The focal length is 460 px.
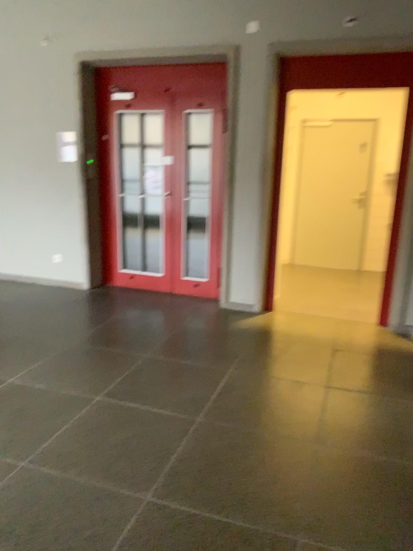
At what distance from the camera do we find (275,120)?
4.23 metres

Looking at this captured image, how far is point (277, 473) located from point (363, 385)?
1.21 m

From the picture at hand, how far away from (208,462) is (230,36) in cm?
357

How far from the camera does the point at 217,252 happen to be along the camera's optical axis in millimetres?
4840

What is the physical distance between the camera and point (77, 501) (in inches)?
79.8

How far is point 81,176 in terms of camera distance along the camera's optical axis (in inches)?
195

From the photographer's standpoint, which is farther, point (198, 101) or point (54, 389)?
point (198, 101)

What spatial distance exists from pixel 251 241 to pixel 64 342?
1949 millimetres

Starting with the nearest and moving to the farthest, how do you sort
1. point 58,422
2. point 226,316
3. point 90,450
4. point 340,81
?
1. point 90,450
2. point 58,422
3. point 340,81
4. point 226,316

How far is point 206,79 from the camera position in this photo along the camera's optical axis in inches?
178

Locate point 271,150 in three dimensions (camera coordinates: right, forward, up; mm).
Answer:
(611, 4301, 1110)

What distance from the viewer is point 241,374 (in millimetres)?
3275

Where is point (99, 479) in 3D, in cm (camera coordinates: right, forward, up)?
(-50, 217, -99)

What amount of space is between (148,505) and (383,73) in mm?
3738

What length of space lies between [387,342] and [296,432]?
177 centimetres

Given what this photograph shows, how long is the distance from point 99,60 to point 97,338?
9.20ft

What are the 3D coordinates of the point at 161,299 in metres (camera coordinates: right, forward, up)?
(-0.48, 4.93, -0.32)

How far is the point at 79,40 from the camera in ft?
15.2

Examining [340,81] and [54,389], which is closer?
[54,389]

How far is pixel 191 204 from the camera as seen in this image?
4895 mm

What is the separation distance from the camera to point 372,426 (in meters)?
2.67

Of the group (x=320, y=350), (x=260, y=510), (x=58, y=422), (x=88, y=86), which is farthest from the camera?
(x=88, y=86)

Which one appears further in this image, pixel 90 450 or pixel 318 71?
pixel 318 71
